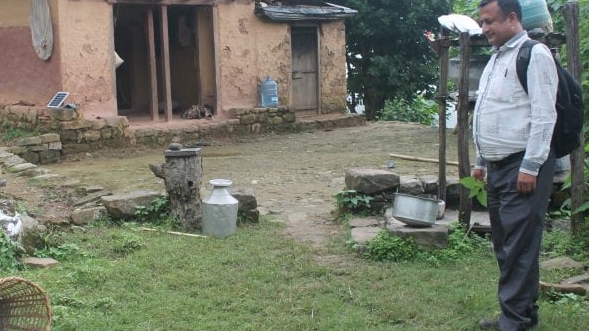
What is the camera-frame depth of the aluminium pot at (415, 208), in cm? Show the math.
Opposite edges: (392, 210), (439, 210)
True span parallel to the image plane ≈ 35.8 cm
Span in pixels = 439 − 392 = 47 px
Focal length ≈ 810 px
Depth = focal length × true span ÷ span in pixels = 810 × 35.8 ÷ 47 = 617.0 cm
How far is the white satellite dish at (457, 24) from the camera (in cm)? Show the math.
Opposite edges: (438, 22), (481, 28)
True span parallel to the image plane ≈ 34.8 cm
Span in pixels = √((481 − 438)² + (28 − 22)²) = 43 px
Depth = focal length × true span ÷ span in pixels = 810 × 34.8 ÷ 43 = 655.5 cm
